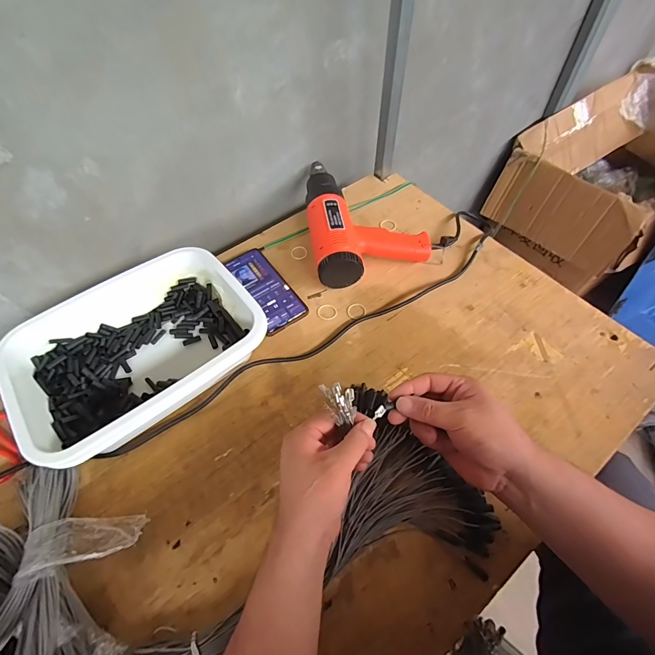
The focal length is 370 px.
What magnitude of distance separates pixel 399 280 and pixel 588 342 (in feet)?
0.943

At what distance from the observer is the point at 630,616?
12.77 inches

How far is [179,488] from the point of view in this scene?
0.445m

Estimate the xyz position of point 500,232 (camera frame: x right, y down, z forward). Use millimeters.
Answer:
(611, -334, 1318)

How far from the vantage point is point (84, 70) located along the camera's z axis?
1.420 feet

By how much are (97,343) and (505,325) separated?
58.6 cm

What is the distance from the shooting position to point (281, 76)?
58.6cm

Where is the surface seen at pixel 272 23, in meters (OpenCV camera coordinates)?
(-0.078, -0.434, 0.532)

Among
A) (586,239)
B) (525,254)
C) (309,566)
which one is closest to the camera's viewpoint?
(309,566)

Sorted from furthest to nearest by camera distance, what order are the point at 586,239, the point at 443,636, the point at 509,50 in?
the point at 586,239
the point at 509,50
the point at 443,636

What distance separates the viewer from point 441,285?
598mm

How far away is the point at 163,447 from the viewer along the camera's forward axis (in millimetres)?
473

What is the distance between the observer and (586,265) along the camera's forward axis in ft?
3.735

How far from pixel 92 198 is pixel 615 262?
131.3 centimetres

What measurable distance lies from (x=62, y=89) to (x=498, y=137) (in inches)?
45.10

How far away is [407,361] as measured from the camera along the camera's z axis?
52.9 cm

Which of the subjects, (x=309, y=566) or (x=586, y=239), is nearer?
(x=309, y=566)

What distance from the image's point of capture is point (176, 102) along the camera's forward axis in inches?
20.00

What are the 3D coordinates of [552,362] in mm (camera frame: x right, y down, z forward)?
(312, 48, 517)

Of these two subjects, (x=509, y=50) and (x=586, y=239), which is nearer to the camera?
(x=509, y=50)

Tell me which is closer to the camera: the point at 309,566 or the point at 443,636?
the point at 309,566

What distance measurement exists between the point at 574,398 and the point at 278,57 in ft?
2.123

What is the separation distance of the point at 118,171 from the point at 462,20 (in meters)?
0.740
